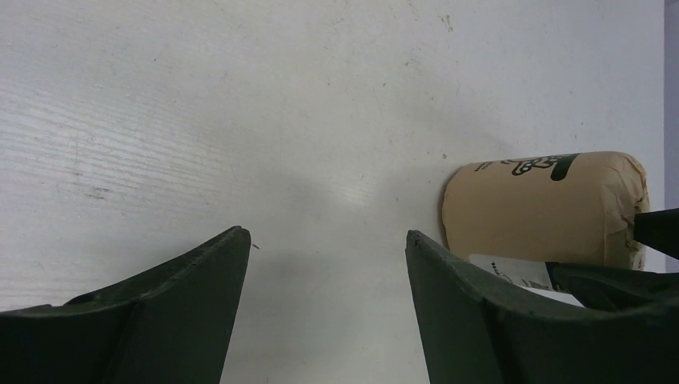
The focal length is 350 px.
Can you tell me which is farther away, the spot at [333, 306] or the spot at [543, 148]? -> The spot at [543, 148].
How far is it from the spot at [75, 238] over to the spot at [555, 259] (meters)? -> 0.275 m.
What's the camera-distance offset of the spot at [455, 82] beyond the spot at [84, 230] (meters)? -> 0.154 m.
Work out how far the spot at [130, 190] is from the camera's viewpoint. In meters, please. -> 0.180 m.
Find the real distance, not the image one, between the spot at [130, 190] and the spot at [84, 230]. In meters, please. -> 0.028 m.
